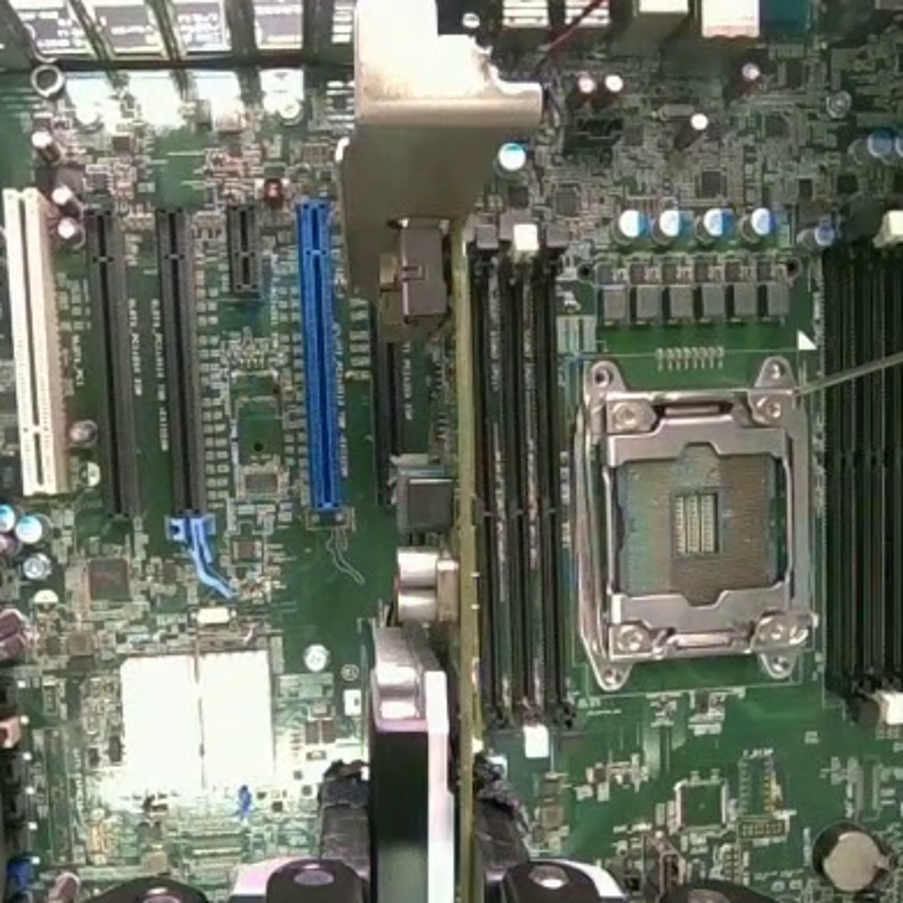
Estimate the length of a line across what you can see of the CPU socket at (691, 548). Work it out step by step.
Real size ≈ 8.3 cm
Endpoints: (686, 391), (696, 655)
Size in the image = √((696 − 686)² + (655 − 391)²) = 264 px
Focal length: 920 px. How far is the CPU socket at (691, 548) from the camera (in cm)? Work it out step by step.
Depth = focal length × real size ÷ size in the image = 920 × 8.3 ÷ 264 = 28.9 cm
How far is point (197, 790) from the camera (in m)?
0.281
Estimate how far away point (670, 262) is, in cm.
28.0
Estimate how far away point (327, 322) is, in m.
0.268
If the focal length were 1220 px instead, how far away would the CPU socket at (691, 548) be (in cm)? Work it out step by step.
Depth = focal length × real size ÷ size in the image = 1220 × 8.3 ÷ 264 = 38.4 cm
